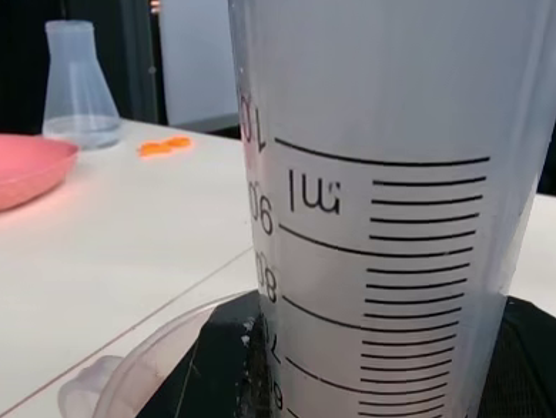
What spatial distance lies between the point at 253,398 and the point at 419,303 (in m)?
0.03

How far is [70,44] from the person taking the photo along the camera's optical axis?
684mm

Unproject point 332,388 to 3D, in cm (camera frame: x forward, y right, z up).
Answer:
(7.2, 0.7, -2.3)

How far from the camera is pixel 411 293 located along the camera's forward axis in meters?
0.06

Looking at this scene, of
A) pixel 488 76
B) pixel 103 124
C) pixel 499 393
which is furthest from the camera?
pixel 103 124

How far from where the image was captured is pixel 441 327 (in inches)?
2.58

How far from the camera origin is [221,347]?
2.87 inches

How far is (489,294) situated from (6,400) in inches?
11.21

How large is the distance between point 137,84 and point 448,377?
1137mm

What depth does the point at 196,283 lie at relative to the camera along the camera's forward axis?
1.305 feet

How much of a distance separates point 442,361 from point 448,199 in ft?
0.07

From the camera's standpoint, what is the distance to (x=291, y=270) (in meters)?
0.07

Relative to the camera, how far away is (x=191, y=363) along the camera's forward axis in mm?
71

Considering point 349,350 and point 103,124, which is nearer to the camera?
point 349,350

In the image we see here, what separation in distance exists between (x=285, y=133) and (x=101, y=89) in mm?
706

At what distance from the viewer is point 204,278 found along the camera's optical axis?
40.3cm

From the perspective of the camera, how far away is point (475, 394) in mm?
77

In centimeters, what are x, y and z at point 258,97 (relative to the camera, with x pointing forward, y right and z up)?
(6.4, -0.2, 1.2)

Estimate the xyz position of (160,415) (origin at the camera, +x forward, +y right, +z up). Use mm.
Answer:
(65, -14, -24)

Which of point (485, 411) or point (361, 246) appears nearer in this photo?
point (361, 246)

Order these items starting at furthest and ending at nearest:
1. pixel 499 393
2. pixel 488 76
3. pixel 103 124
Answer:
pixel 103 124 > pixel 499 393 > pixel 488 76
